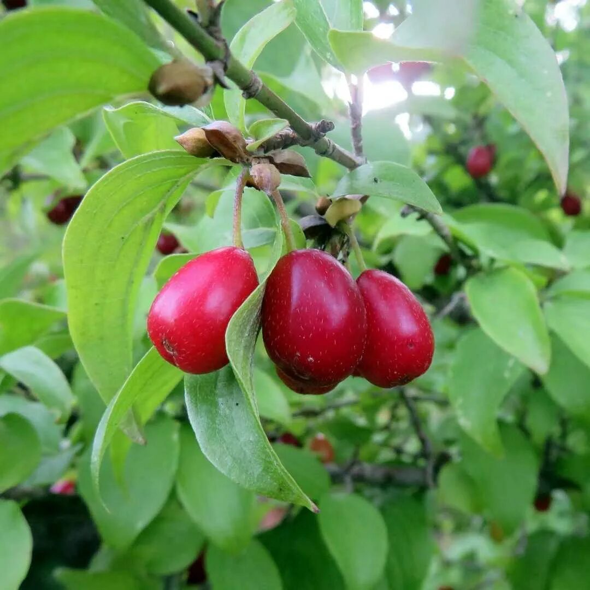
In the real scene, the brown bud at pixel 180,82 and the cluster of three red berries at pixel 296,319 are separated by 34 millimeters, point to point.
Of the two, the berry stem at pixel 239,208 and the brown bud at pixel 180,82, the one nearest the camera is the brown bud.
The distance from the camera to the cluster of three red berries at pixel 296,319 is 117 millimeters.
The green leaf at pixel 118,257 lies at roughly 127 millimeters from the camera.
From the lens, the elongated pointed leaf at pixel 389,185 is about 127 millimeters away.
